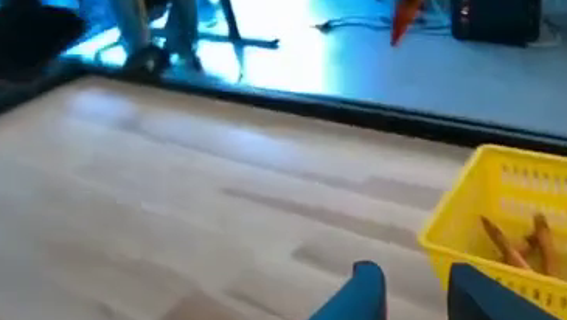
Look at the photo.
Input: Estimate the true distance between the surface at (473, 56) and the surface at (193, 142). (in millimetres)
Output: ~2459 mm
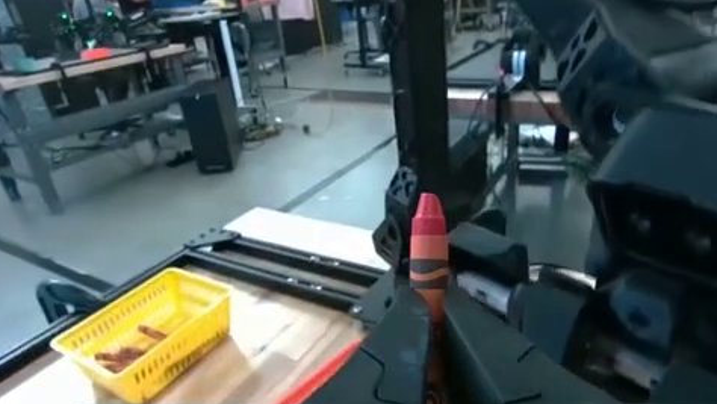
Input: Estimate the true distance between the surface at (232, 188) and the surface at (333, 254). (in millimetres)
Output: ~2745 mm
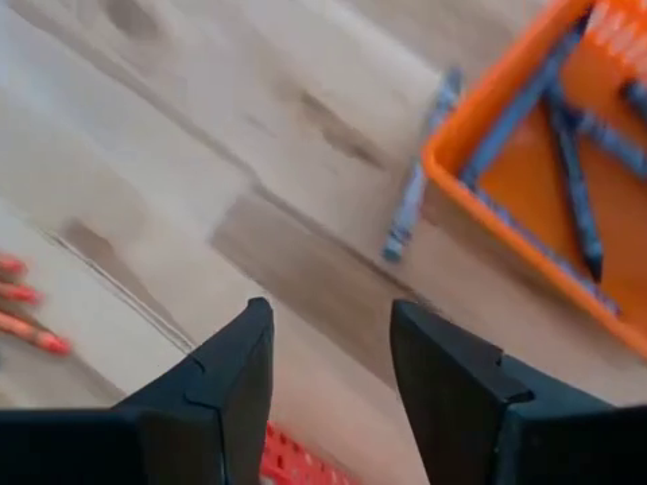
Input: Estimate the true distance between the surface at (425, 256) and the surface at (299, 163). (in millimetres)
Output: ~74 mm
